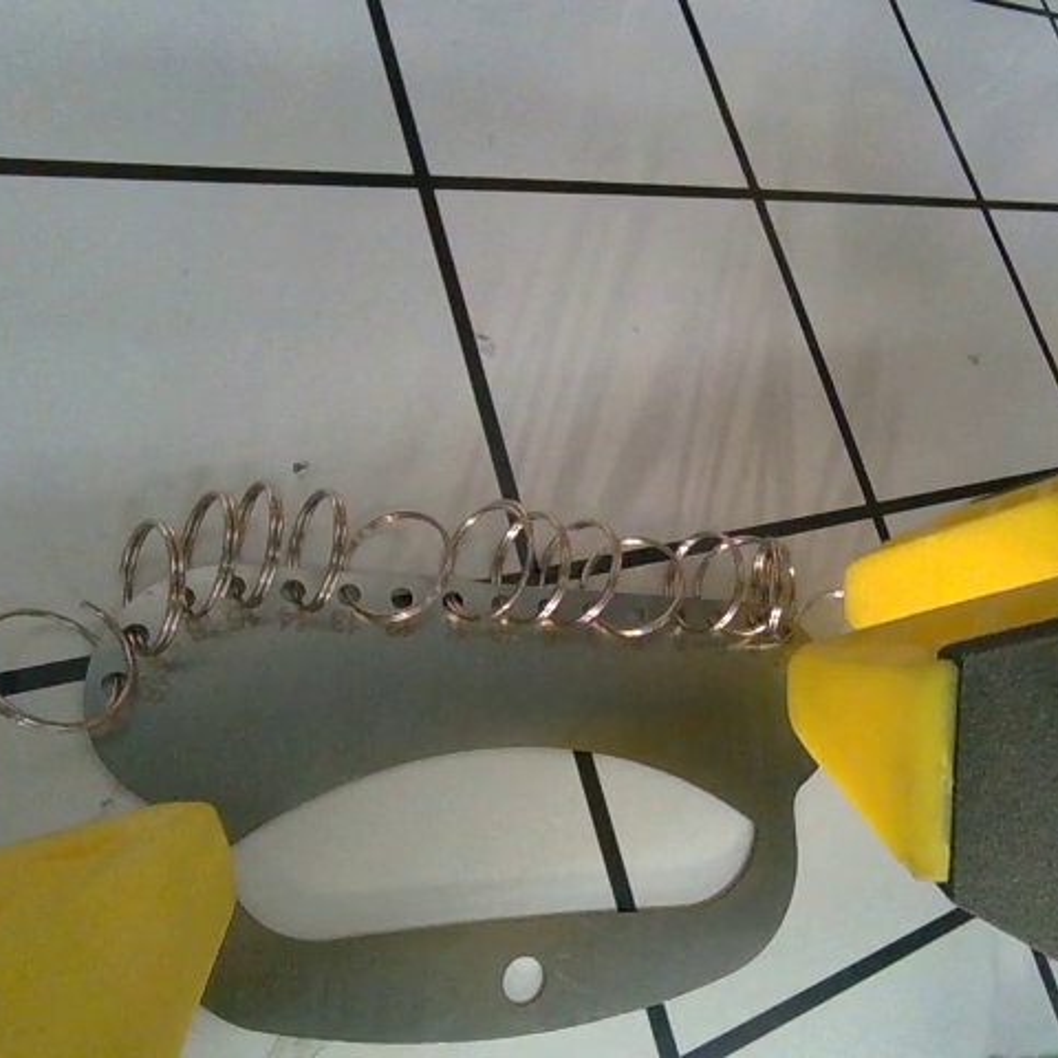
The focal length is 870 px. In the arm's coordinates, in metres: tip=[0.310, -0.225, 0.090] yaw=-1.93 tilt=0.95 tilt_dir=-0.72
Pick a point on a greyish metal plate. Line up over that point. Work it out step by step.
Greyish metal plate: at (270, 706)
Where the gripper would land: (460, 872)
Gap right in the picture ≈ -0.038 m
Gap up in the picture ≈ 0.026 m
Picture right, in the arm's axes = (cos(yaw), sin(yaw)) = (cos(-1.93), sin(-1.93)) = (-0.352, -0.936)
Picture up, in the arm's axes = (-sin(yaw), cos(yaw)) = (0.936, -0.352)
Move = gap right × picture right + gap up × picture up = -0.038 × (-0.352, -0.936) + 0.026 × (0.936, -0.352) = (0.038, 0.026) m
New position = tip + move = (0.310, -0.225) + (0.038, 0.026) = (0.348, -0.199) m
Length of the move = √(0.038² + 0.026²) = 0.046 m
Lined up before moving (within 0.02 m)? 0.046 ≥ 0.02, so no
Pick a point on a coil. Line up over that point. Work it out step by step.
Coil: at (754, 618)
Where the gripper would land: (460, 872)
Gap right in the picture ≈ 0.064 m
Gap up in the picture ≈ 0.056 m
Picture right, in the arm's axes = (cos(yaw), sin(yaw)) = (cos(-1.93), sin(-1.93)) = (-0.352, -0.936)
Picture up, in the arm's axes = (-sin(yaw), cos(yaw)) = (0.936, -0.352)
Move = gap right × picture right + gap up × picture up = 0.064 × (-0.352, -0.936) + 0.056 × (0.936, -0.352) = (0.030, -0.080) m
New position = tip + move = (0.310, -0.225) + (0.030, -0.080) = (0.340, -0.305) m
Length of the move = √(0.030² + (-0.080)²) = 0.085 m
Lined up before moving (within 0.02 m)? 0.085 ≥ 0.02, so no
